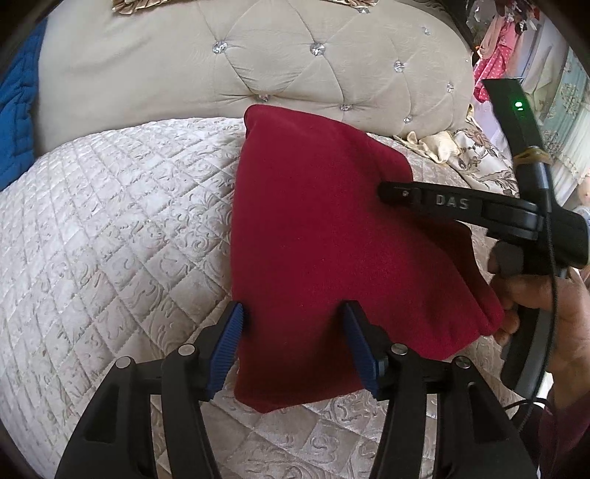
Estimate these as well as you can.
- Find a quilted white bed cover. Give the pixel, then the depth in mm.
- 110,228, 166 millimetres
- Camera distance of the surface at 237,332?
- About 105 millimetres from the camera.
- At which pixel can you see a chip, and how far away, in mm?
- This photo doesn't show any chip.
- Which is farther from the spot the photo was taken from, the surface at 143,336 or the surface at 261,101?
- It would be the surface at 261,101.
